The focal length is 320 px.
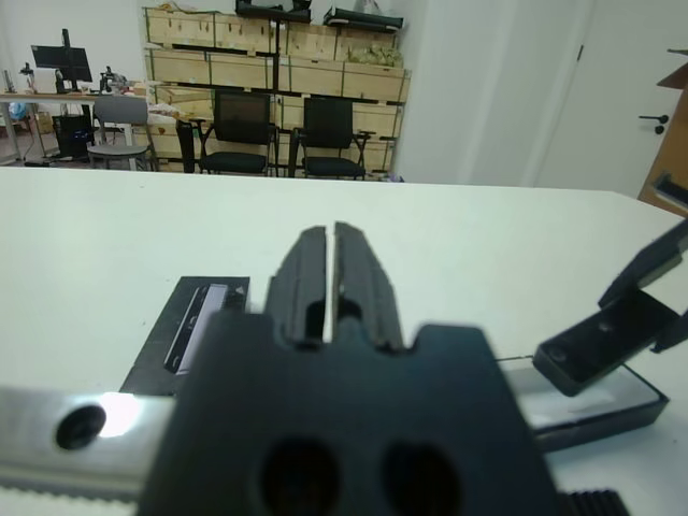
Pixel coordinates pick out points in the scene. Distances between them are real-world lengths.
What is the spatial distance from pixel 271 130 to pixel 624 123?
2.432 metres

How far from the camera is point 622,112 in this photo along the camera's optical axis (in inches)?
79.21

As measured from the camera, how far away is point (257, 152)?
2619 mm

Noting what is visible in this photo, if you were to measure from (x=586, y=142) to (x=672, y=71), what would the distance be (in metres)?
0.622

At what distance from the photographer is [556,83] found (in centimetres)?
245.2

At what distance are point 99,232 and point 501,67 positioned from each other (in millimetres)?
3031

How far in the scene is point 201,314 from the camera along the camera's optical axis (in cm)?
21.4

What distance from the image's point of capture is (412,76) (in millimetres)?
2576

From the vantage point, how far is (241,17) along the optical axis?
8.448ft

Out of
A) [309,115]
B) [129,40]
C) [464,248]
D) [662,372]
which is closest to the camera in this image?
[662,372]

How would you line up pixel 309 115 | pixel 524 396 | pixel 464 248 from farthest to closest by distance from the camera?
pixel 309 115 → pixel 464 248 → pixel 524 396

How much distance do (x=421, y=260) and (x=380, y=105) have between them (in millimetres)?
2697

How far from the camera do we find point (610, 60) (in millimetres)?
2100

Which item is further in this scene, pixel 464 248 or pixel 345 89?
pixel 345 89

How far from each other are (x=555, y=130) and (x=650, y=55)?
0.777 metres

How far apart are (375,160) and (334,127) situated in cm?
52.7

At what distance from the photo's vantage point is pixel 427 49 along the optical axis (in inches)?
97.41

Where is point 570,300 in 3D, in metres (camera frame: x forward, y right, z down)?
(0.323, 0.251, 0.042)

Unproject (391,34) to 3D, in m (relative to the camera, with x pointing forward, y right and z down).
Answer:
(2.746, 0.581, -1.952)

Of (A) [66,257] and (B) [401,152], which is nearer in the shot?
(A) [66,257]

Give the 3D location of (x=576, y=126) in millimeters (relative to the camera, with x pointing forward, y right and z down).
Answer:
(2351, 1887, -1000)

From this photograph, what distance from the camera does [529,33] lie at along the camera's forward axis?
7.722 feet

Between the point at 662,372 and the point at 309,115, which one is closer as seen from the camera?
the point at 662,372
